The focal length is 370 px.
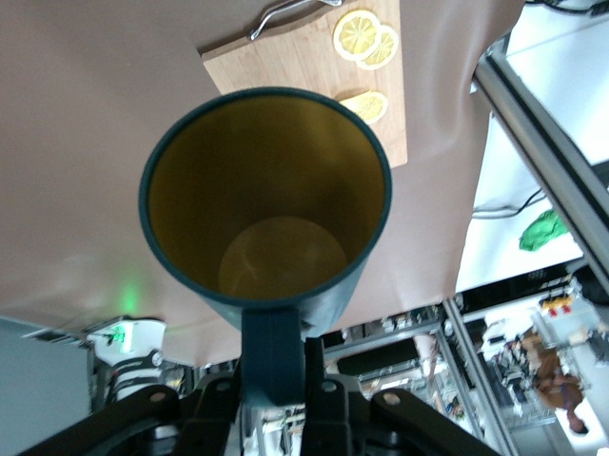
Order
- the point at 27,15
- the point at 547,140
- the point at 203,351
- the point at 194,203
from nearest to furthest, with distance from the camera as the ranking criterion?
1. the point at 194,203
2. the point at 27,15
3. the point at 547,140
4. the point at 203,351

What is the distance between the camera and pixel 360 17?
0.42m

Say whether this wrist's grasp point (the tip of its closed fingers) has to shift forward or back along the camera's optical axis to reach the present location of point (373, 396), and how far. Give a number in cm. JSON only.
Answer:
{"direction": "back", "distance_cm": 5.1}

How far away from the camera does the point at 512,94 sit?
48.4 centimetres

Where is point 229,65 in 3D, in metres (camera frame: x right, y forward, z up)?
(-0.093, 0.442, 0.201)

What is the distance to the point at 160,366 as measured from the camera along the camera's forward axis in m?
1.06

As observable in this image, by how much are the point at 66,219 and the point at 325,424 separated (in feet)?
2.30

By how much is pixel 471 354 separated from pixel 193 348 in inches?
44.07

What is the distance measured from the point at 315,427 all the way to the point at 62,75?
1.640 feet

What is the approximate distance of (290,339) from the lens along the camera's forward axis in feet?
0.36

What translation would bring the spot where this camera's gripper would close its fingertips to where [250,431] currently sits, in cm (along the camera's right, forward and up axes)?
(-1.8, 2.0, -3.8)

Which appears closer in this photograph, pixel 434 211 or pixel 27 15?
pixel 27 15

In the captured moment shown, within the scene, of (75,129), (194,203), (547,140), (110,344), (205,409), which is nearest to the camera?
(205,409)

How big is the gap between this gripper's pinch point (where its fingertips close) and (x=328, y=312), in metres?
0.05

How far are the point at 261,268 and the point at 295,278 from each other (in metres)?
0.02

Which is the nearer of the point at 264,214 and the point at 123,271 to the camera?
the point at 264,214

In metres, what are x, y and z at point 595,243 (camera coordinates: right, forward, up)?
(0.300, 0.382, -0.012)

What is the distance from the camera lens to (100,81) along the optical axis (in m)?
0.44

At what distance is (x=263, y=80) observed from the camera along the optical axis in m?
0.47

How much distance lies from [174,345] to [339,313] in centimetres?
135.6

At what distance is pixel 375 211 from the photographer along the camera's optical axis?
13.8 cm

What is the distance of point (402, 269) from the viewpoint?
1170mm

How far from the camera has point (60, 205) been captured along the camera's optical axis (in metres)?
0.61

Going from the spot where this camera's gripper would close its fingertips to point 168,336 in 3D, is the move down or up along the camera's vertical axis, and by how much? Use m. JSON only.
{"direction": "down", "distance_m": 0.298}

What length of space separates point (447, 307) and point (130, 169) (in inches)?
54.95

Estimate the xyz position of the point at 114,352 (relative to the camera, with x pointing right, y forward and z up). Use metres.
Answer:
(-0.544, 1.033, -0.342)

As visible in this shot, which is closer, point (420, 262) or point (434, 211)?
point (434, 211)
